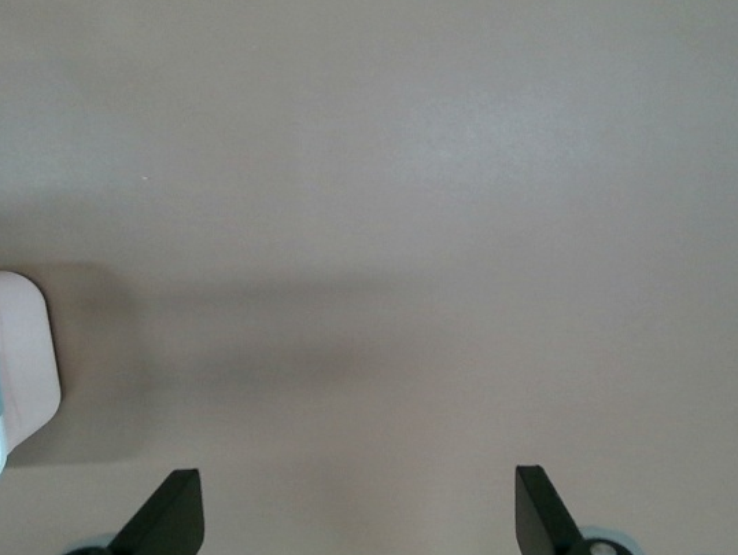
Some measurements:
**the depth at the box at <2, 366> in cm?**
55

**Find the distance between the surface at <218, 61> and the camera. Measure in cm.**
60

**Is the gap between the camera and the surface at <154, 217> smaller than 29 cm? (Y/N)**
N

**depth from camera for the surface at <36, 466>
Measure in cm.**
70

**Judge whether the surface at <467, 513> lies more than 40 cm away from the camera. (Y/N)**
Y

**If you measured straight from the surface at <154, 217> to the box at <2, 366> with a ruler, what would you get in cm?**
22

**Please give distance of the surface at <184, 118> from the surface at <36, 466>. Measure in cm.**
49

